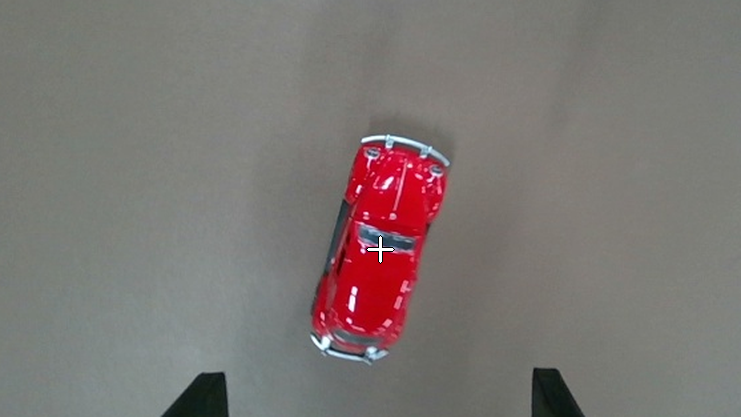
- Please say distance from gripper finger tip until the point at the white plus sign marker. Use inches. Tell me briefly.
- Around 3.1 inches, I'd say.
